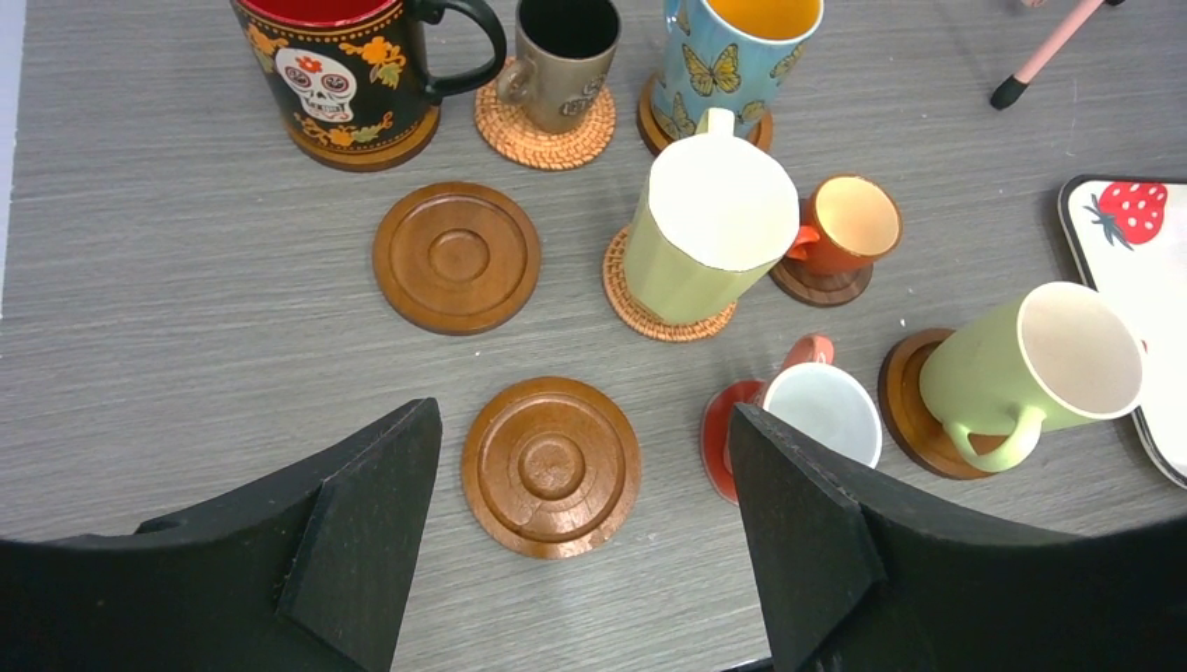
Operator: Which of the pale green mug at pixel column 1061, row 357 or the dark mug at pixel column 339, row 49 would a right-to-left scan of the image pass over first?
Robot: the pale green mug
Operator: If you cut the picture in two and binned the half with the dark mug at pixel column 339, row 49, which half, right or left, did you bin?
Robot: left
